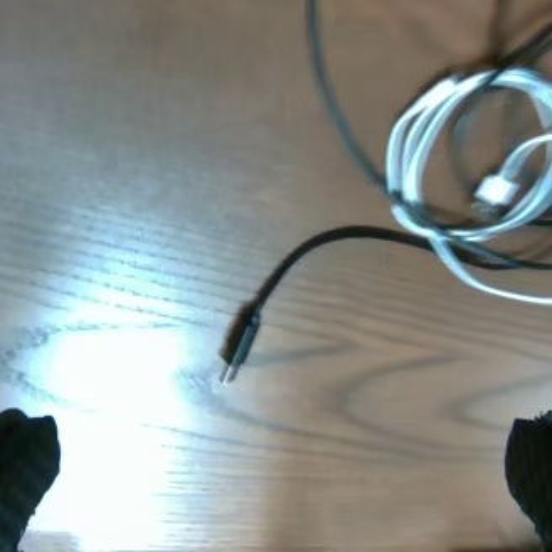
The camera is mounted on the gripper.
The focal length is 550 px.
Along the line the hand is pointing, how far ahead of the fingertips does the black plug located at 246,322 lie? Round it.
20 centimetres.

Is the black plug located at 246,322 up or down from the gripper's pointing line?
Down.

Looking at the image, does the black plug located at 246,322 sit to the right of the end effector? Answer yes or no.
No.

